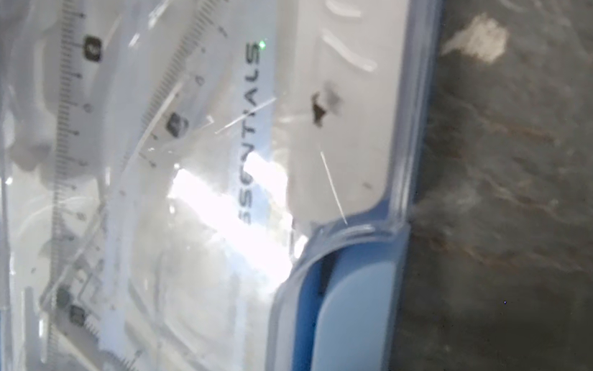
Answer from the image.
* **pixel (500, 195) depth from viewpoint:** 0.09 m
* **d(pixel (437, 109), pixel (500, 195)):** 0.02 m
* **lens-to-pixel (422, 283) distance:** 0.10 m
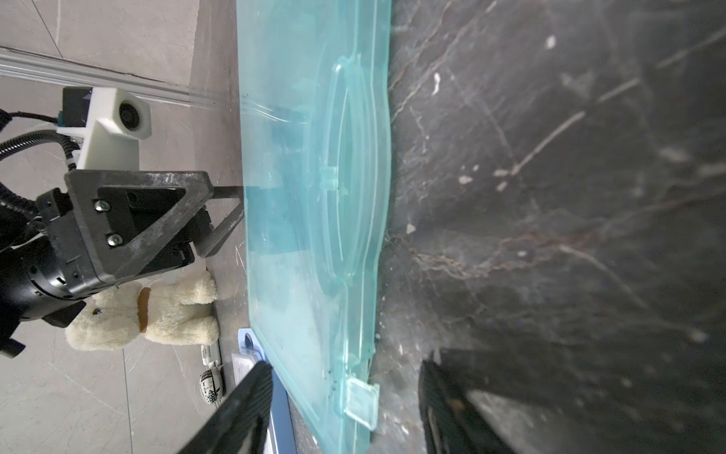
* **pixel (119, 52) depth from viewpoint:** 0.52 m
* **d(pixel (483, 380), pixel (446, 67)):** 0.09 m
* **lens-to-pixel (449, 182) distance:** 0.09 m
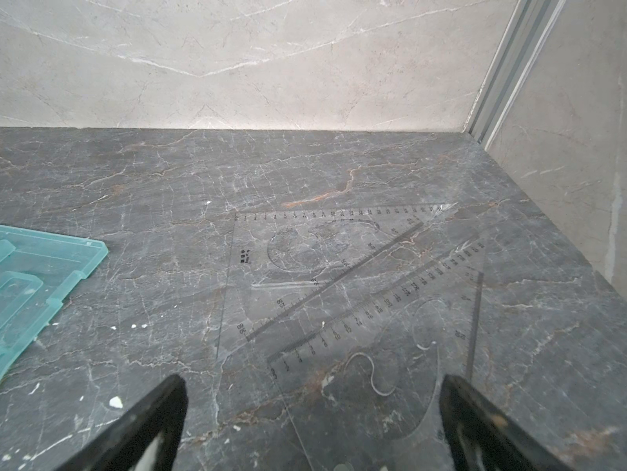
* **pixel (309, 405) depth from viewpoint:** 0.16 m
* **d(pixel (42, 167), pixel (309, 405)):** 0.39 m
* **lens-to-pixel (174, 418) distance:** 0.09 m
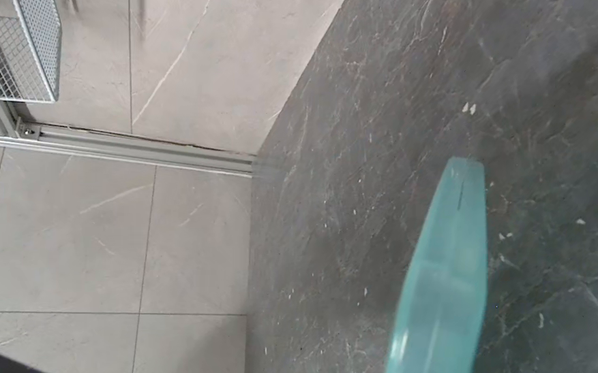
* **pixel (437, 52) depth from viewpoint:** 0.31 m
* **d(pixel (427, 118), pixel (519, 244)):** 0.12 m
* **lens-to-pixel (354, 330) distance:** 0.39 m
